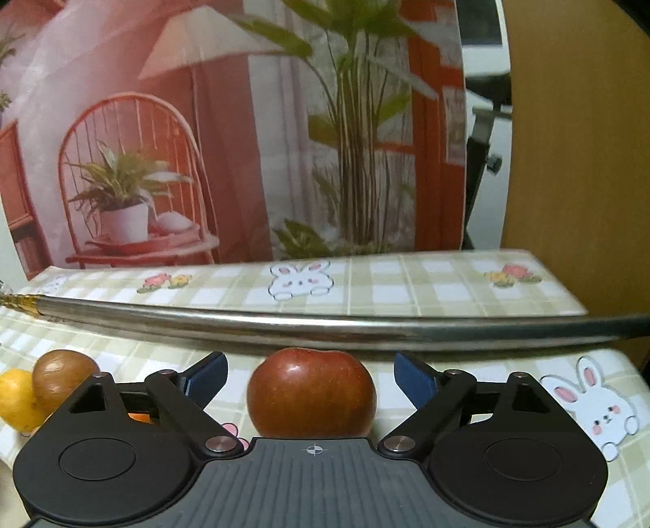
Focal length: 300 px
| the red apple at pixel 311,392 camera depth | 5.4 inches |
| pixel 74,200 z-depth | 21.5 inches |
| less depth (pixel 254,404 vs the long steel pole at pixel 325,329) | pixel 254,404 |
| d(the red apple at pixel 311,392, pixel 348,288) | 7.7 inches |
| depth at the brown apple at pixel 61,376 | 5.8 inches |
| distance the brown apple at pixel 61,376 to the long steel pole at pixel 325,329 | 7.8 inches |
